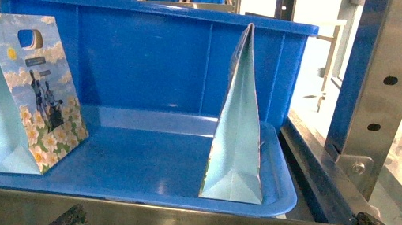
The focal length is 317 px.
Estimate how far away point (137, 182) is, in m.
0.33
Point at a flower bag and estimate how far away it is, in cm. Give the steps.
Pixel: (32, 95)
Endpoints: (31, 15), (38, 174)
Size in pixels = √((38 − 31)² + (174 − 15)²) = 159 px
Actual size ≈ 17.0 cm
Distance from the camera = focal length × actual size / size in pixels = 317 × 17.0 / 159 = 33.9 cm
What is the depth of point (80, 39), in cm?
45.8
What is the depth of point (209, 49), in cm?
44.9
